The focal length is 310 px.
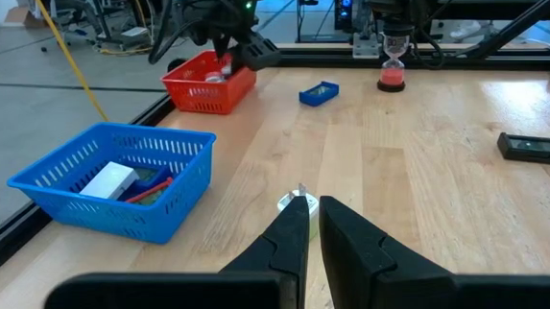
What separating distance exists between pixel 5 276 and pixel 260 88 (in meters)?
0.415

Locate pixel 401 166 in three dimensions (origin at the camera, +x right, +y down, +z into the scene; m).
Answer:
(0.141, 0.013, 0.343)

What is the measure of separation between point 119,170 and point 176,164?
2.18 inches

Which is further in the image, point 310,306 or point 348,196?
point 348,196

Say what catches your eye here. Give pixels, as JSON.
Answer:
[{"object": "white disc", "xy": [312, 203]}]

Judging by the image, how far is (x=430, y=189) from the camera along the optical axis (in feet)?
1.012

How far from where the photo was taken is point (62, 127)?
7.554 ft

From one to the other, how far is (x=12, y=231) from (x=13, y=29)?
21.988 ft

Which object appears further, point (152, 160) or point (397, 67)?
point (397, 67)

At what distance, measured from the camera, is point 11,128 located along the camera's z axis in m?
2.340

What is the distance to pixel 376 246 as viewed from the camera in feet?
0.224

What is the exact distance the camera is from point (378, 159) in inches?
14.04

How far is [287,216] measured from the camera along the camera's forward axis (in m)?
0.087

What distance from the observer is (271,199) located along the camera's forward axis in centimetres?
31.6

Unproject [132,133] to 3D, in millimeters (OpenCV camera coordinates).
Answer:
(-155, -23, 342)

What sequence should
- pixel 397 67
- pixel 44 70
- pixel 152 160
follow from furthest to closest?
pixel 44 70 > pixel 397 67 > pixel 152 160

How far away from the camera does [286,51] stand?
68.1cm

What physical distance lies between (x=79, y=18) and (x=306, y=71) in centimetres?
437.5
